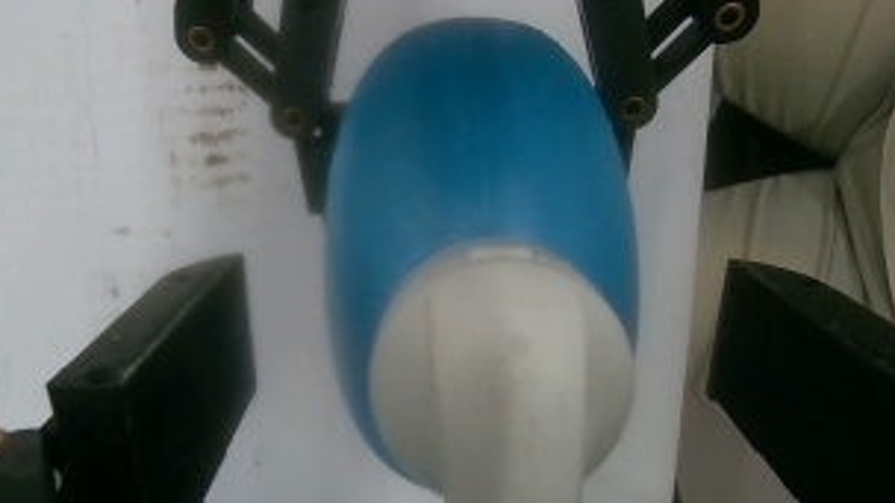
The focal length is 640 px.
Q1. check: width of the white cap < 4.5 cm?
[A] Yes
[B] No
A1. A

